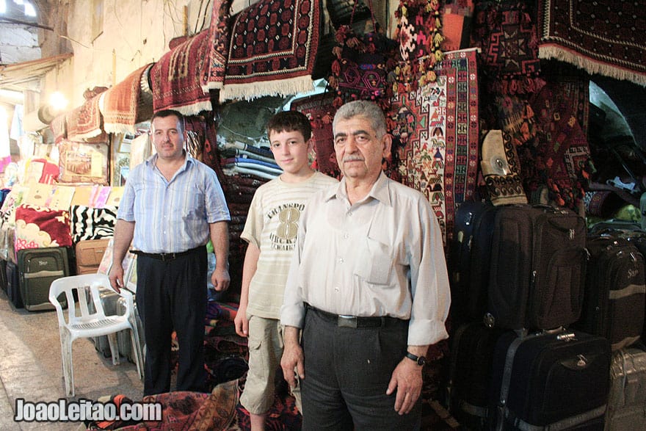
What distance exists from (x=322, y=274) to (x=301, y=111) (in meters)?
2.05

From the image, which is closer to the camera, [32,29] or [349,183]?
[349,183]

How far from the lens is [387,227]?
1397mm

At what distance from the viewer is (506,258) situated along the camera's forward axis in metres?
2.05

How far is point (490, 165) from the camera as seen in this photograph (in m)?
2.48

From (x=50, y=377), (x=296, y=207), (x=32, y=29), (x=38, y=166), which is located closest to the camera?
(x=296, y=207)

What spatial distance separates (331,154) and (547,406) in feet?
6.18

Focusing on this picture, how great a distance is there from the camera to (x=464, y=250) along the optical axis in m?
2.25

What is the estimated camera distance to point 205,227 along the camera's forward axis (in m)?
2.71

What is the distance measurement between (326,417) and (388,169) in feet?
5.38

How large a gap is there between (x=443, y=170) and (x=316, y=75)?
3.56ft

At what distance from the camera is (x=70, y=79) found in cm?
1009

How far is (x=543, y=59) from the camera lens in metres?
2.53

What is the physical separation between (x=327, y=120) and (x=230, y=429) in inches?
77.8

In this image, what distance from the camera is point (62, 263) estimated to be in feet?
17.1

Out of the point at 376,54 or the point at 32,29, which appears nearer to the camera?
the point at 376,54

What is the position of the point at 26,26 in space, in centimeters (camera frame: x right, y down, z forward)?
(-937, -597, 1352)

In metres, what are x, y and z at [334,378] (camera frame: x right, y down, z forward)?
(0.04, 0.55, 1.44)

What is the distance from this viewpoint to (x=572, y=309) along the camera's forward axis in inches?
83.4

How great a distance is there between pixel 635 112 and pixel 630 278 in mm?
1776

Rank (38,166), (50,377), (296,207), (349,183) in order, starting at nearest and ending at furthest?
(349,183)
(296,207)
(50,377)
(38,166)

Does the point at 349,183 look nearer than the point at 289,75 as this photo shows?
Yes

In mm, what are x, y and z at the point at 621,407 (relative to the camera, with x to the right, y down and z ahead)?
(1548, 998, 2223)
